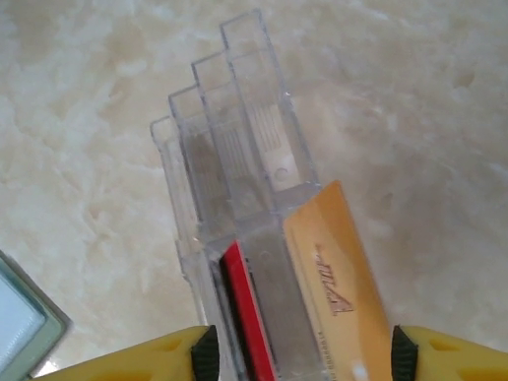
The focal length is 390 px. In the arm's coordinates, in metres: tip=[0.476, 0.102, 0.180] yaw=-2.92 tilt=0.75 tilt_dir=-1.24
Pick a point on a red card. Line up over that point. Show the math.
Red card: pixel (246, 323)
Spot straight below the gripper: (324, 332)
Error right in the picture ≈ -0.040 m
Error up in the picture ≈ 0.004 m
Picture right, in the arm's axes = (cos(yaw), sin(yaw)) = (cos(-2.92), sin(-2.92)) = (-0.976, -0.220)
Picture up, in the arm's axes = (-sin(yaw), cos(yaw)) = (0.220, -0.976)
Move = error right · picture right + error up · picture up = -0.040 · (-0.976, -0.220) + 0.004 · (0.220, -0.976) = (0.040, 0.005) m
Target = tip + move = (0.476, 0.102) + (0.040, 0.005) = (0.516, 0.107) m
Distance to move = √(0.040² + 0.005²) = 0.040 m
Lined up before the move (within 0.02 m)? 0.040 ≥ 0.02, so no
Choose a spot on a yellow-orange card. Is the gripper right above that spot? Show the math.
Yellow-orange card: pixel (338, 288)
Spot straight below the gripper: (324, 332)
Error right in the picture ≈ 0.007 m
Error up in the picture ≈ 0.018 m
Picture right, in the arm's axes = (cos(yaw), sin(yaw)) = (cos(-2.92), sin(-2.92)) = (-0.976, -0.220)
Picture up, in the arm's axes = (-sin(yaw), cos(yaw)) = (0.220, -0.976)
Move = error right · picture right + error up · picture up = 0.007 · (-0.976, -0.220) + 0.018 · (0.220, -0.976) = (-0.003, -0.019) m
Target = tip + move = (0.476, 0.102) + (-0.003, -0.019) = (0.473, 0.083) m
Distance to move = √((-0.003)² + (-0.019)²) = 0.019 m
Lined up (within 0.02 m)? 0.019 < 0.02, so yes
